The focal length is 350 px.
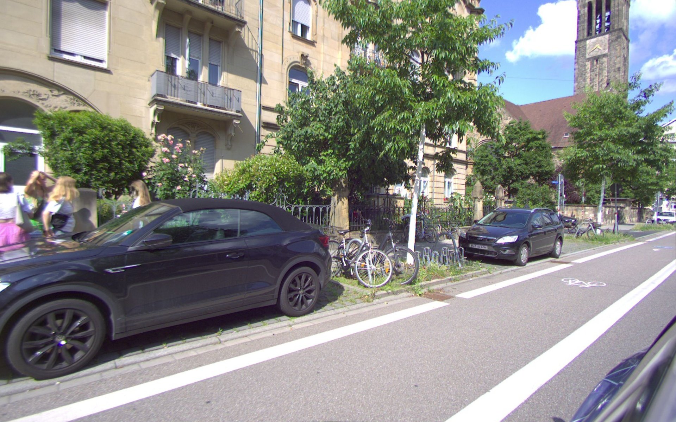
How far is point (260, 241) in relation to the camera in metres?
4.27

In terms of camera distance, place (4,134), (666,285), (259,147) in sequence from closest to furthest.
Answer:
(666,285) → (4,134) → (259,147)

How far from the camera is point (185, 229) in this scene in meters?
5.22

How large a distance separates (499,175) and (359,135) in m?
43.5

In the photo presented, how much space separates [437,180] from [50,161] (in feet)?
69.3

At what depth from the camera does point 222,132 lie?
14.5m

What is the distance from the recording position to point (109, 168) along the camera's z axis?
8.75 metres

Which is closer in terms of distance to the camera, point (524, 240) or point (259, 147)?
point (524, 240)

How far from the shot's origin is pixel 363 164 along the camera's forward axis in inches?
413

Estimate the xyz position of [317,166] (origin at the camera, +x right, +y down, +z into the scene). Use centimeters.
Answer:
(-48, -117, 1046)

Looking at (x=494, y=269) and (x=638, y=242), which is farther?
(x=638, y=242)

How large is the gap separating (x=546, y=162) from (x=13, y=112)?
43108 mm

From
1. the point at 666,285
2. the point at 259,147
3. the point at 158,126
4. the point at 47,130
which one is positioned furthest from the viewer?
the point at 259,147

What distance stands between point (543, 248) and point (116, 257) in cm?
1056

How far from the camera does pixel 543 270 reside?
8.68 m

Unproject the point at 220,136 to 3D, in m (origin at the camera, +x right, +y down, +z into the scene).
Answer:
(-4.67, -2.80, 14.43)

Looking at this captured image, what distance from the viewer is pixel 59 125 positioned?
8.32m

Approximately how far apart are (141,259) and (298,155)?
8.45m

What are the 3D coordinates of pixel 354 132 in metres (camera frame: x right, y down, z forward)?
(0.55, -1.89, 9.24)

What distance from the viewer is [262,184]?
9316mm

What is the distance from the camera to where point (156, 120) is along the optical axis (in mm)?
12465

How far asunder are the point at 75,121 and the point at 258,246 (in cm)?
682

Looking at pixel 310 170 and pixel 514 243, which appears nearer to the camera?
pixel 514 243
